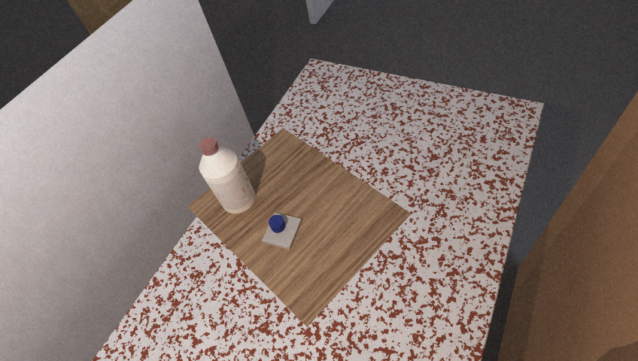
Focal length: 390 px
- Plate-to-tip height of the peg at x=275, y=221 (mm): 19
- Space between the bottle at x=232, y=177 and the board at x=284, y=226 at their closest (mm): 56
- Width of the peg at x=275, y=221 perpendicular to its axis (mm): 28
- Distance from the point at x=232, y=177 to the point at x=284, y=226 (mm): 130
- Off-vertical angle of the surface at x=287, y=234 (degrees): 90
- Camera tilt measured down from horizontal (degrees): 53
